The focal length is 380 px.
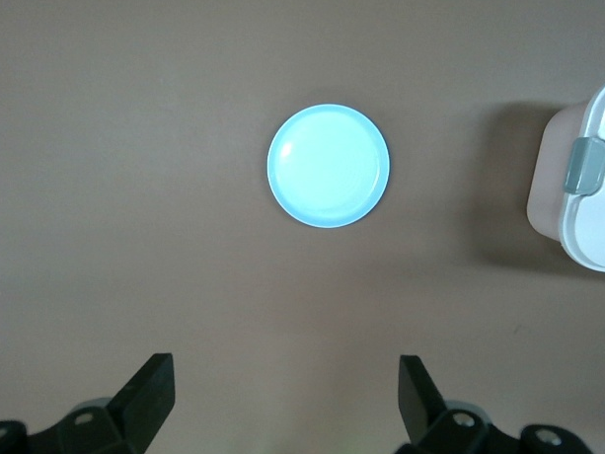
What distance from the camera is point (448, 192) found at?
59.8cm

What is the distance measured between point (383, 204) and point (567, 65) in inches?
13.37

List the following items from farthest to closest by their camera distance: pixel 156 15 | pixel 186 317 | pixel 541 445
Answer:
pixel 186 317 > pixel 156 15 > pixel 541 445

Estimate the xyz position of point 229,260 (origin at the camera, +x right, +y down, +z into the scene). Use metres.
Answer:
(-0.120, 0.055, 0.635)

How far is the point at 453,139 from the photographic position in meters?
0.586

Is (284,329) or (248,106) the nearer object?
(248,106)

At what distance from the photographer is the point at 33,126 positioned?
61.8 cm

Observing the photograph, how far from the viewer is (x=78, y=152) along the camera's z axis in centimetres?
62.1

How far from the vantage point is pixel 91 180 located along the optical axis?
627 millimetres

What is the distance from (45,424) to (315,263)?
0.583m

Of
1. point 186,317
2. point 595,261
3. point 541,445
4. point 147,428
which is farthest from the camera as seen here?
point 186,317

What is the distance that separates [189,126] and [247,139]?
94mm

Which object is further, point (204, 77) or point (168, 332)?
point (168, 332)

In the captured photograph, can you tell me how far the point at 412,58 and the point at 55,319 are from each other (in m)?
0.730

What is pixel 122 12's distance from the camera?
584 mm

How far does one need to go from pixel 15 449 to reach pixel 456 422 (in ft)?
0.374

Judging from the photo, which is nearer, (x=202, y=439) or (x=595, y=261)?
(x=595, y=261)

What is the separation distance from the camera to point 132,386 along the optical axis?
0.405 feet

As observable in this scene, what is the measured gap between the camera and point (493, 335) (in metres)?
0.629

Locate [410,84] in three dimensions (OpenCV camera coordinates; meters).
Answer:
(0.163, -0.216, 0.577)

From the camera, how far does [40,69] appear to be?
1.980 ft

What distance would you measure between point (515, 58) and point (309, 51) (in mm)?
308

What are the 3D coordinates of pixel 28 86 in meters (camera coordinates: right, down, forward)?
(-0.431, -0.221, 0.609)
